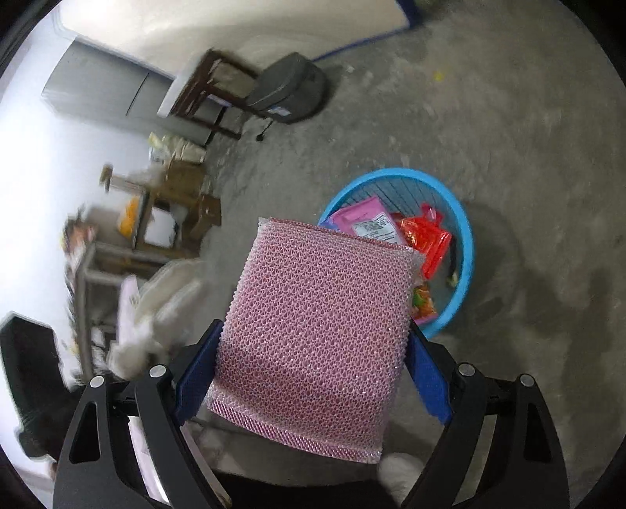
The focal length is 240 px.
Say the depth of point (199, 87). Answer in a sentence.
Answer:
The estimated depth of point (199, 87) from the camera is 80.2 cm.
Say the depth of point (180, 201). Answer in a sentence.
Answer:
The estimated depth of point (180, 201) from the camera is 119.5 cm.
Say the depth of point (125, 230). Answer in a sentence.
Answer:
The estimated depth of point (125, 230) from the camera is 156.6 cm.
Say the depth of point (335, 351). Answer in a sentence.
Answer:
The estimated depth of point (335, 351) from the camera is 9.0 cm.
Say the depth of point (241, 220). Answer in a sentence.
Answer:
The estimated depth of point (241, 220) from the camera is 100.8 cm.
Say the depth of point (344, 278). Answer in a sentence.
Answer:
The estimated depth of point (344, 278) from the camera is 10.6 cm.
